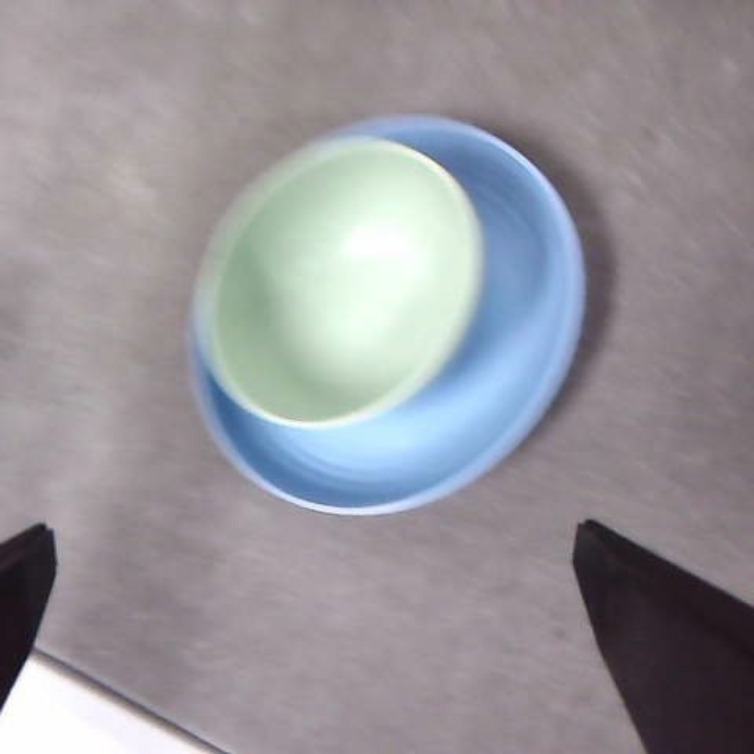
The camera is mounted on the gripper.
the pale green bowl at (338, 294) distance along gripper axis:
26 centimeters
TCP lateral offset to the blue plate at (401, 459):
right: 4 centimeters
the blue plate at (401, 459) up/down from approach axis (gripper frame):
down: 9 centimeters
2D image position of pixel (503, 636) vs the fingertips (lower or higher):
lower
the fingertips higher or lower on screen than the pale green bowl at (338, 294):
lower
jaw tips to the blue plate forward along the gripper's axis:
20 centimeters
